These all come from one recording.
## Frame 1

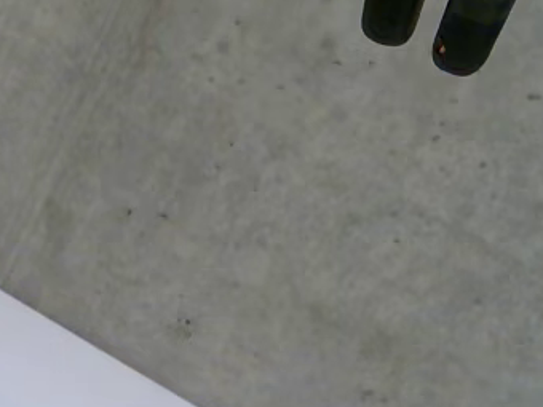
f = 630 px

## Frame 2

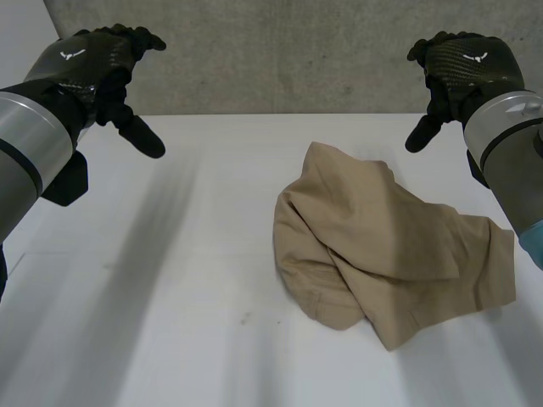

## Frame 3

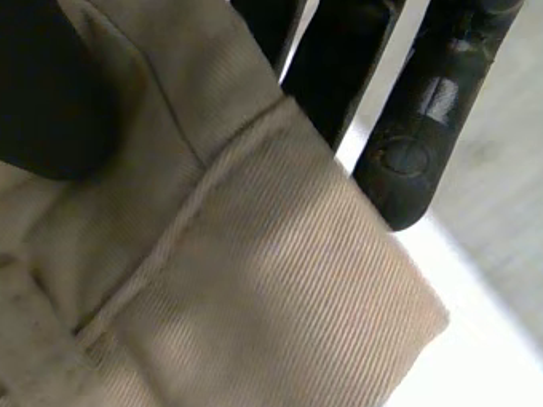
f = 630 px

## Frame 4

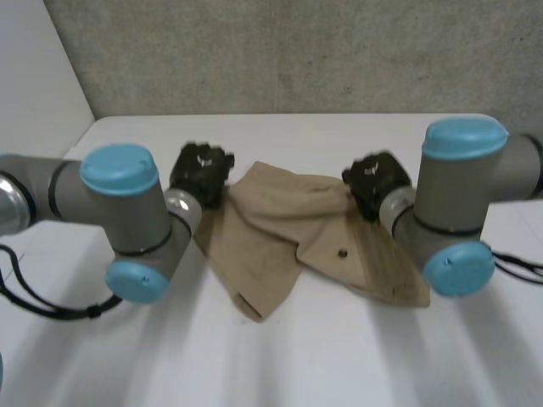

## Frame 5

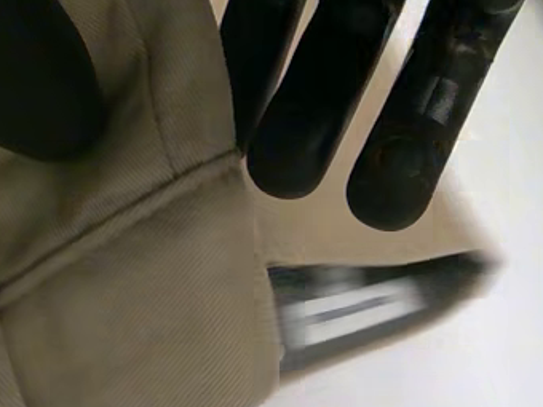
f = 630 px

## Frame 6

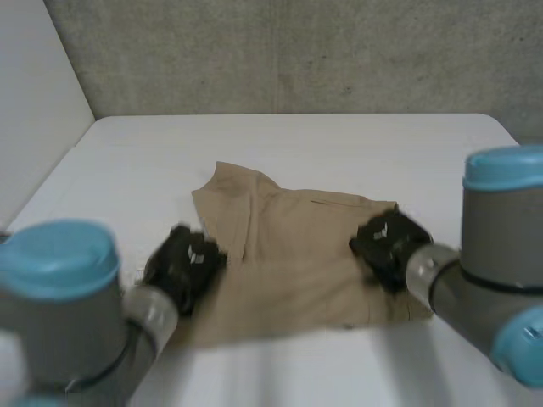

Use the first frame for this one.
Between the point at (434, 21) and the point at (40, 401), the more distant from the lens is the point at (434, 21).
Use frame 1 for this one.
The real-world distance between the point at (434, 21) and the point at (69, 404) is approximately 19.5 inches.
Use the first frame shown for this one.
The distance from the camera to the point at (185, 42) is 25.3 inches.
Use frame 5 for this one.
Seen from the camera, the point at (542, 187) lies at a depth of 19.3 inches.
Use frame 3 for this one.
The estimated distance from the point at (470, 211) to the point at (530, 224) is 2.0 inches.
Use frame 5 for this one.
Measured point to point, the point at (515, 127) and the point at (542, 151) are 1.4 inches apart.
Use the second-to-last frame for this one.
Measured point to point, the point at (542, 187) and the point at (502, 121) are 2.2 inches apart.
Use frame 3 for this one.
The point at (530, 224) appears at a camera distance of 22.5 inches.
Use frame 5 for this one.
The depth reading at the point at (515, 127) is 19.8 inches.
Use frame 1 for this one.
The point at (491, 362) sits 25.5 inches from the camera.
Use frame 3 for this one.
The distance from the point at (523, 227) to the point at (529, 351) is 4.2 inches.
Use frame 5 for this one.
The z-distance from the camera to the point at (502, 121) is 19.4 inches.
